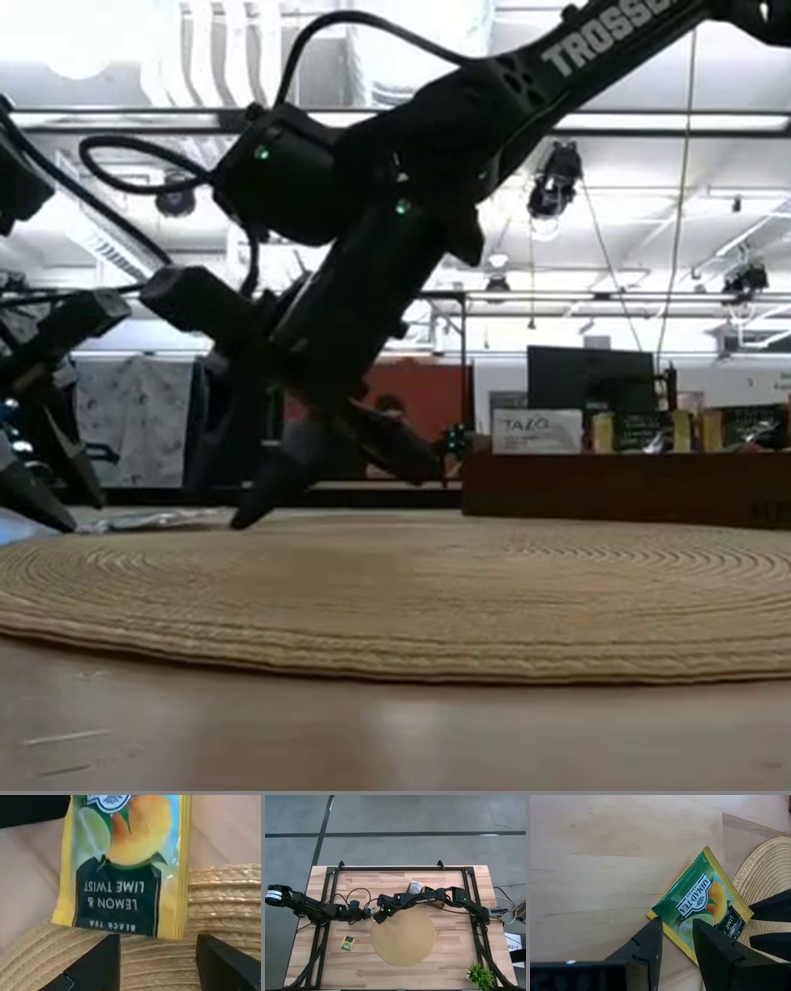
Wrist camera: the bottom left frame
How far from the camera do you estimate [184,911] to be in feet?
0.367

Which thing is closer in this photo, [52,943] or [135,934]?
[135,934]

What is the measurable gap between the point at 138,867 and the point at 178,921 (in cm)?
2.6

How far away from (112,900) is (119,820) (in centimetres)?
3.2

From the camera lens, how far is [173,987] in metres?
0.116

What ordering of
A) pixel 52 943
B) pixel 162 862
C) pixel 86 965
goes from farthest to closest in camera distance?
pixel 52 943, pixel 162 862, pixel 86 965

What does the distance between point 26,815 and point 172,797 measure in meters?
0.059

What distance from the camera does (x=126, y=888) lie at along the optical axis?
119 mm

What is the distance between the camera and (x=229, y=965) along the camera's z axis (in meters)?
0.080

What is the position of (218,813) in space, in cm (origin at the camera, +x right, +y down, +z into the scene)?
(3.2, -2.9, 10.9)

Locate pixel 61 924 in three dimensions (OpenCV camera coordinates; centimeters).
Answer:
(-3.2, 1.5, 13.8)

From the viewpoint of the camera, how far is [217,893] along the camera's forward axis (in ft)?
0.356

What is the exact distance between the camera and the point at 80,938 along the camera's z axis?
0.137 metres

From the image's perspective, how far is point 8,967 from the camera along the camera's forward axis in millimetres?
159

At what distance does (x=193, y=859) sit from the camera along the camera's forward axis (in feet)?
0.370

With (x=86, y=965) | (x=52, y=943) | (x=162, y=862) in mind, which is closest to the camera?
(x=86, y=965)

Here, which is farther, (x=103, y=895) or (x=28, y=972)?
(x=28, y=972)

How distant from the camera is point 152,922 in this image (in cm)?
11.3

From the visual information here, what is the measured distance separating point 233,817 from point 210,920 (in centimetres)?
3.8

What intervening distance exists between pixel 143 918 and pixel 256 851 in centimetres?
4.7

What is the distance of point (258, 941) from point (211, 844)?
38 mm

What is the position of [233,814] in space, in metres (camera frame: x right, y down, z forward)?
(0.037, -0.028, 0.107)
